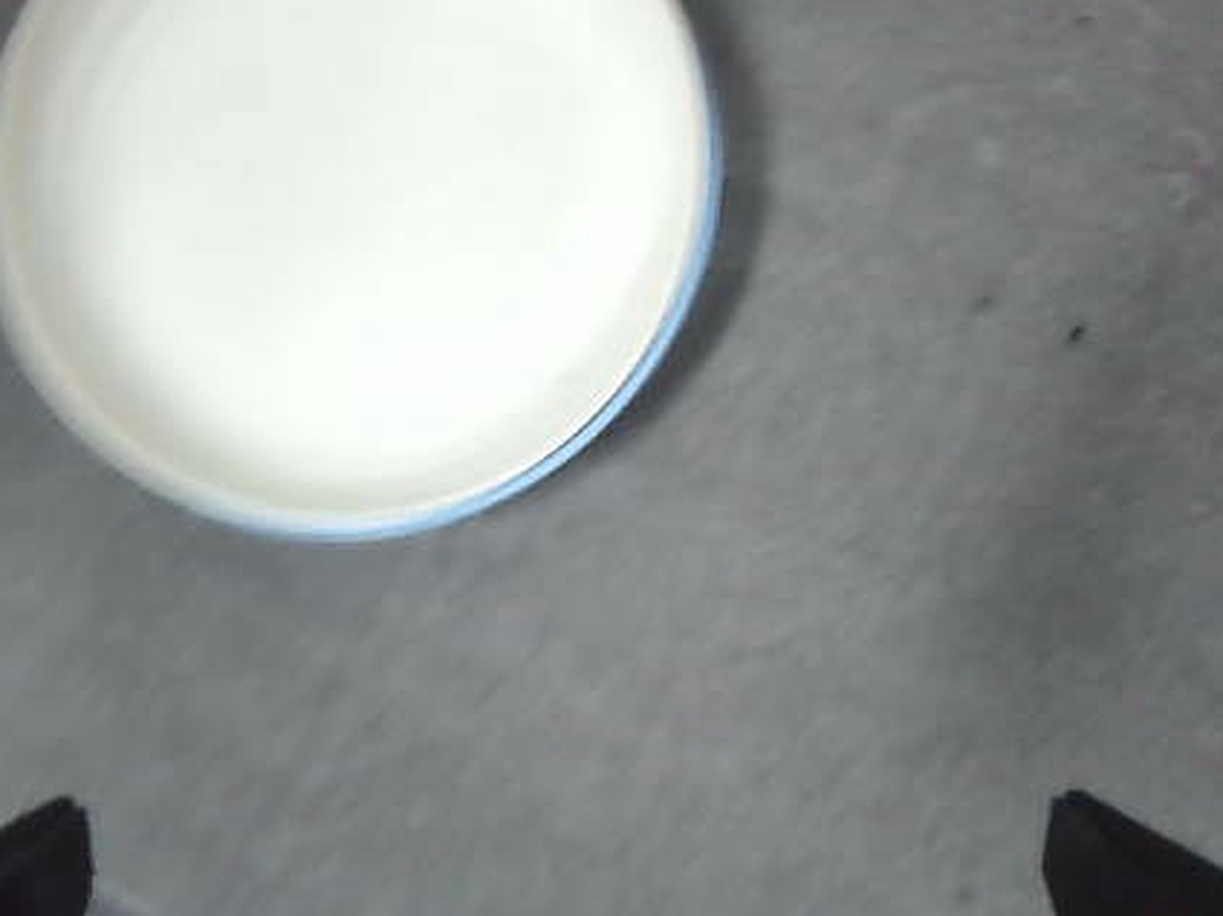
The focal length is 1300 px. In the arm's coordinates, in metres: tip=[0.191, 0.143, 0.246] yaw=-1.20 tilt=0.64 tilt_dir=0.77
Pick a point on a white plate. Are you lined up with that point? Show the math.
White plate: at (348, 151)
Going straight down, the gripper lands at: (802, 820)
Offset right in the image ≈ -0.125 m
Offset up in the image ≈ 0.190 m
Image right, in the arm's axes = (cos(yaw), sin(yaw)) = (cos(-1.20), sin(-1.20)) = (0.362, -0.932)
Image up, in the arm's axes = (-sin(yaw), cos(yaw)) = (0.932, 0.362)
Move = offset right × image right + offset up × image up = -0.125 × (0.362, -0.932) + 0.190 × (0.932, 0.362) = (0.132, 0.185) m
New position = tip + move = (0.191, 0.143) + (0.132, 0.185) = (0.323, 0.328) m
Distance to move = √(0.132² + 0.185²) = 0.227 m
Lined up (within 0.02 m)? 0.227 ≥ 0.02, so no
